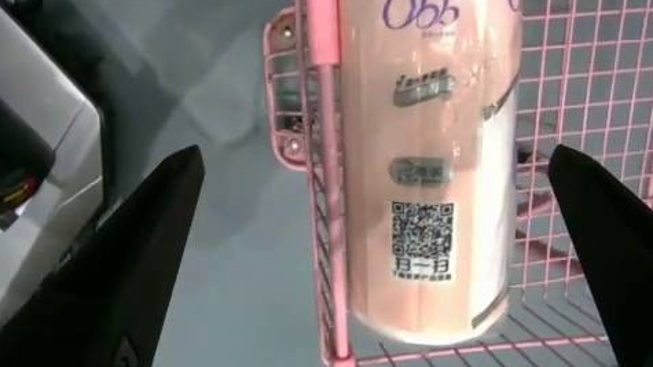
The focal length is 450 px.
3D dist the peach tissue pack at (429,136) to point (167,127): 30.5 in
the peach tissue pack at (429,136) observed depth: 7.9 in
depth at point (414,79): 7.7 in
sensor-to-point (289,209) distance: 38.3 in
